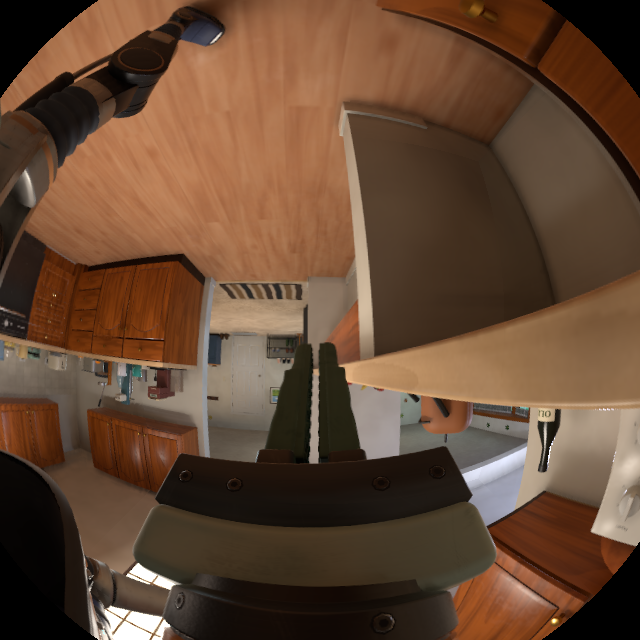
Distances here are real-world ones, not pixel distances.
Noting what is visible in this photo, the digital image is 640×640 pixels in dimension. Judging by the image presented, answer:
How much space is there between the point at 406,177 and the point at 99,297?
2351 millimetres

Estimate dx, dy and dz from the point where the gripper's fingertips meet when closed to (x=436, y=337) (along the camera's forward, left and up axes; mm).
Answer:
(250, -229, -10)

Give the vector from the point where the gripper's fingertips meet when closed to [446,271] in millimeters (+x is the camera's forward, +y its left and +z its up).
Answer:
(285, -277, 129)

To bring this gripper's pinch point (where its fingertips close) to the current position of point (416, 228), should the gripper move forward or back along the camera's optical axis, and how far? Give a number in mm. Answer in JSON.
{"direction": "forward", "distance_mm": 302}

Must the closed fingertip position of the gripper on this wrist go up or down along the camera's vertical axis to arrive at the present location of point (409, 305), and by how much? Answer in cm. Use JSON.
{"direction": "up", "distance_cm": 5.2}

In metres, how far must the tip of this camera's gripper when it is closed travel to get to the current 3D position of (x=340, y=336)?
0.723

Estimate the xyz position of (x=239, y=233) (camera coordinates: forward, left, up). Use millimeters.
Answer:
(1449, 544, 585)

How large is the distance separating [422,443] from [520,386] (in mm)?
4944

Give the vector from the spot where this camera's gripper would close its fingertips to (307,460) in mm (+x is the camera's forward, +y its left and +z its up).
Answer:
(-93, 2, -26)

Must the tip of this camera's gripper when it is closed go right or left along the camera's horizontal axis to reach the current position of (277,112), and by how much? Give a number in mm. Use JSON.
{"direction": "left", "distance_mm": 155}

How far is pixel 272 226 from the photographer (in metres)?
1.398

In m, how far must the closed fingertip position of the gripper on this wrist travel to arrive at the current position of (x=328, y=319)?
1.975

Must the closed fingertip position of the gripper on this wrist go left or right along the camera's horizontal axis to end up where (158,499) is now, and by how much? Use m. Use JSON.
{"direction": "left", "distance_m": 0.039}

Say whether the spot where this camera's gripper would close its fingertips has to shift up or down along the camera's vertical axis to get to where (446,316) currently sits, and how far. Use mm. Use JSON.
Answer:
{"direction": "up", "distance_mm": 31}

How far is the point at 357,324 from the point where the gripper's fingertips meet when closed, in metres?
0.459

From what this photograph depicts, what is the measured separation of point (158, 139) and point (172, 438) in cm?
202.0

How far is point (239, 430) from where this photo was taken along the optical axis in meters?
5.169

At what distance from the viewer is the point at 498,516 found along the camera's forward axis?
117.0cm

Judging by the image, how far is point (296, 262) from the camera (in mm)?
1919

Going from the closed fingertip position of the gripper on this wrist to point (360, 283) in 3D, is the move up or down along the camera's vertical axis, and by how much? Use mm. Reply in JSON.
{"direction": "up", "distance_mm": 104}
